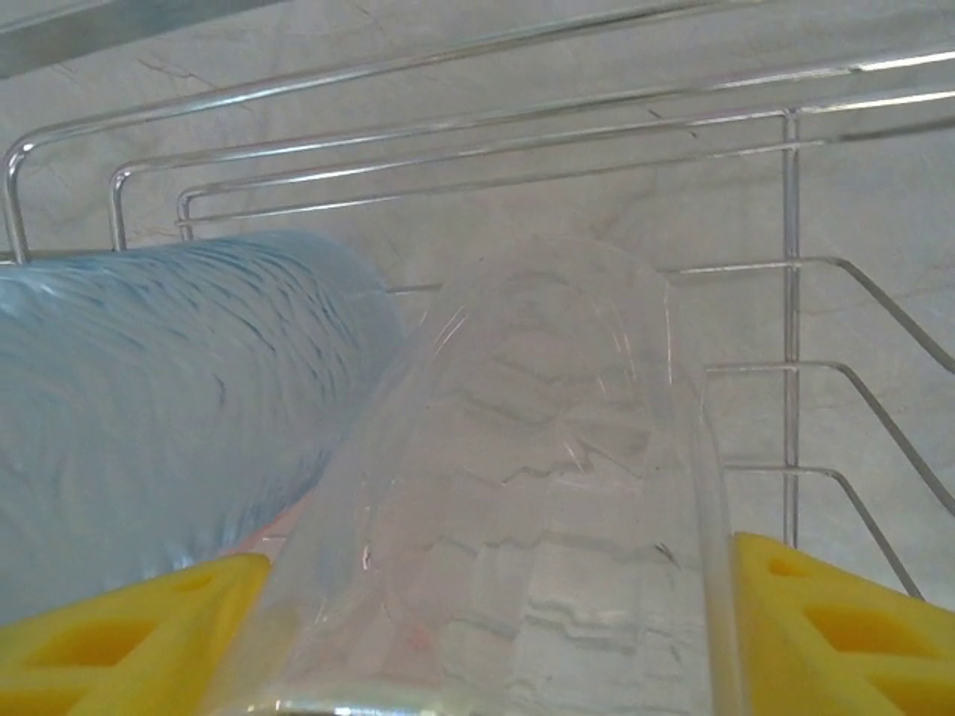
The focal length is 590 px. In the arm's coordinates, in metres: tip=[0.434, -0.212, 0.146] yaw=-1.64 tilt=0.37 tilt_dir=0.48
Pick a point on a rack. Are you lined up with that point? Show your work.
Rack: at (718, 90)
Spot straight below the gripper: (539, 409)
Gap right in the picture ≈ 0.056 m
Gap up in the picture ≈ 0.105 m
Picture right, in the arm's axes = (cos(yaw), sin(yaw)) = (cos(-1.64), sin(-1.64)) = (-0.069, -0.998)
Picture up, in the arm's axes = (-sin(yaw), cos(yaw)) = (0.998, -0.069)
Move = gap right · picture right + gap up · picture up = 0.056 · (-0.069, -0.998) + 0.105 · (0.998, -0.069) = (0.101, -0.063) m
Goal = tip + move = (0.434, -0.212) + (0.101, -0.063) = (0.535, -0.275) m
Length of the move = √(0.101² + (-0.063)²) = 0.119 m
Lined up (within 0.02 m)? 0.119 ≥ 0.02, so no
